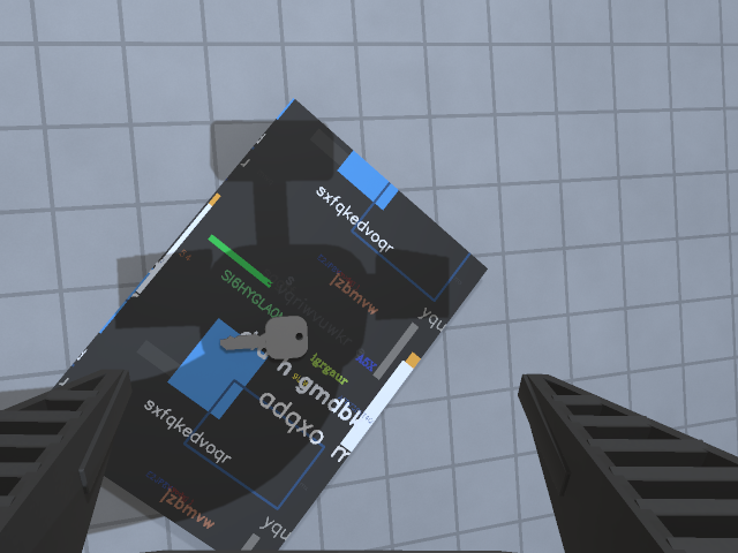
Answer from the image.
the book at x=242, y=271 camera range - 0.300 m.
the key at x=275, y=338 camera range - 0.303 m.
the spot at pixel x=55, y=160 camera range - 0.283 m.
